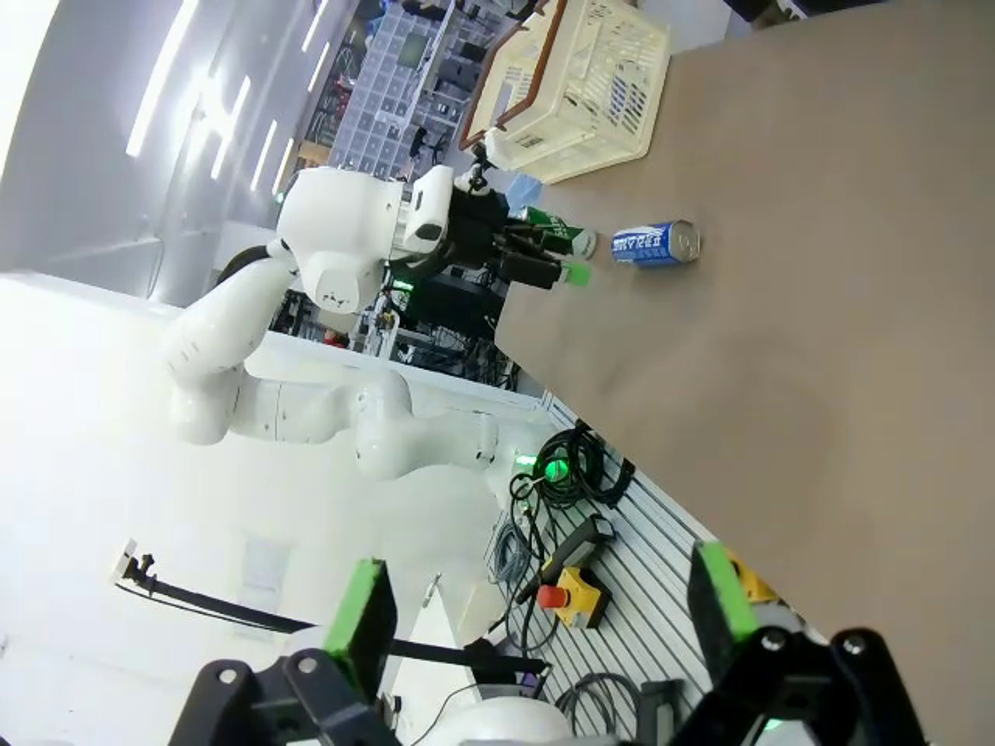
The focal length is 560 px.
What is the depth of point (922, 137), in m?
0.346
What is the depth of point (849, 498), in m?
0.391
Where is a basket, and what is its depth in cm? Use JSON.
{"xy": [576, 80], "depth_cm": 74.2}
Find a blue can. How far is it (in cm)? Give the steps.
Position in the image: (656, 243)
Endpoints: (653, 225), (658, 267)
Span in the image = √((658 − 653)² + (267 − 225)²) = 42 px
True span ≈ 5.5 cm
Depth = focal length × true span ÷ span in the image = 560 × 5.5 ÷ 42 = 73.3 cm
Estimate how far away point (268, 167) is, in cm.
440.7
